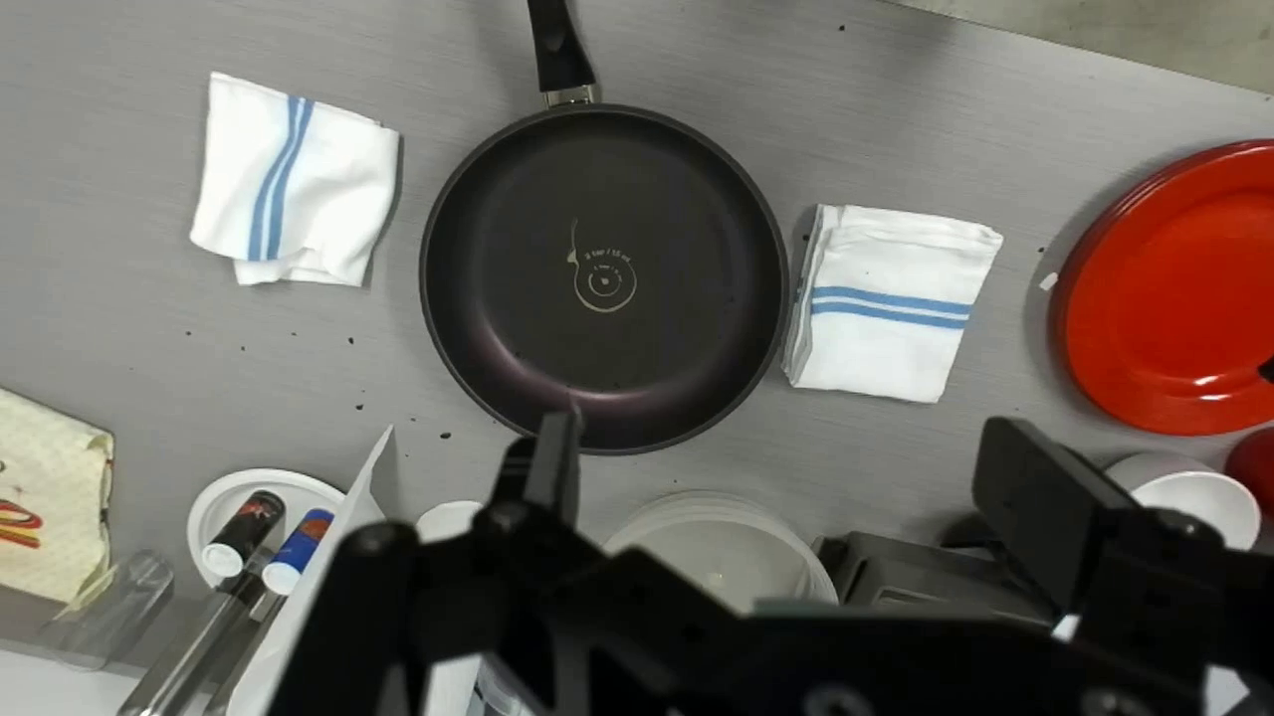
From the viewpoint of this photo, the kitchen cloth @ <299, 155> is 59.4 centimetres away.
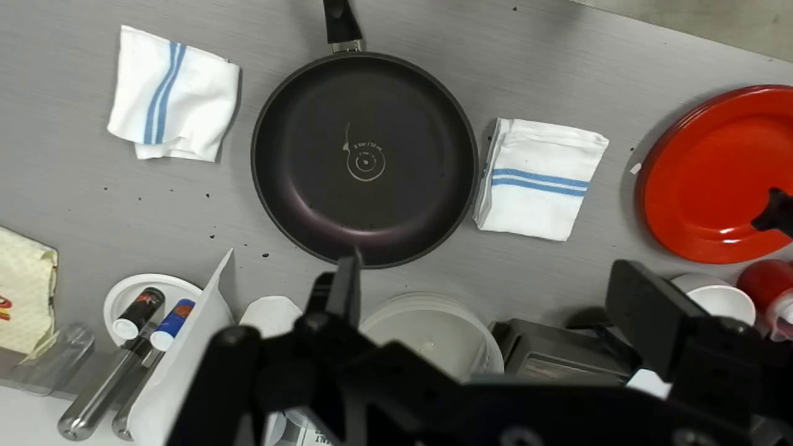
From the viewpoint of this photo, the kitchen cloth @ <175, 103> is 59.9 centimetres away.
